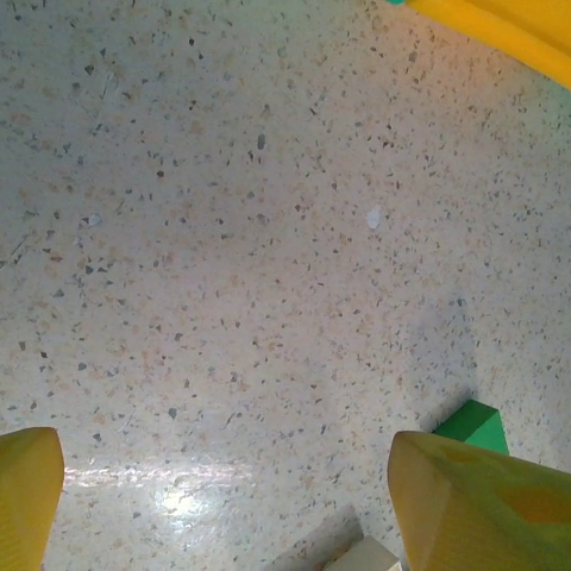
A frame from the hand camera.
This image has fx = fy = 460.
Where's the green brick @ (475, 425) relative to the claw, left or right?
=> right
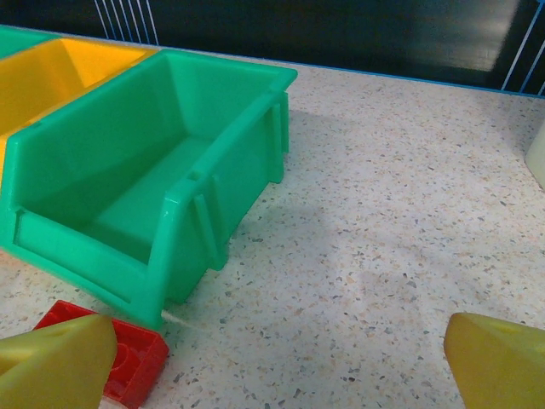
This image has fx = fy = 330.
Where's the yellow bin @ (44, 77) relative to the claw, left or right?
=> left
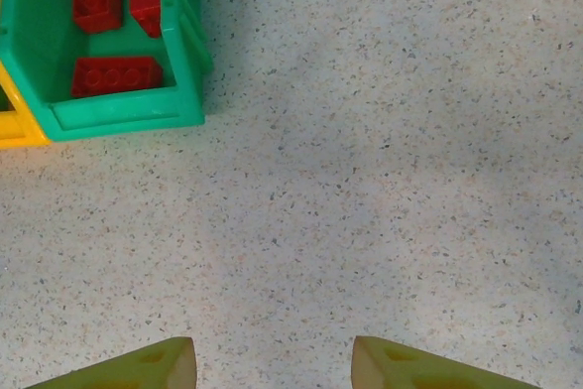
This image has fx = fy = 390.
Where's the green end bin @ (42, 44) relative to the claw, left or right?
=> left
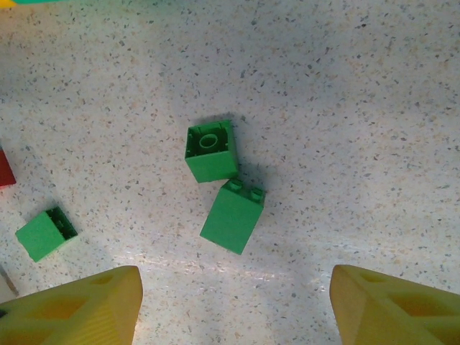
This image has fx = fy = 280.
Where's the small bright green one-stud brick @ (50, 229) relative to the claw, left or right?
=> left
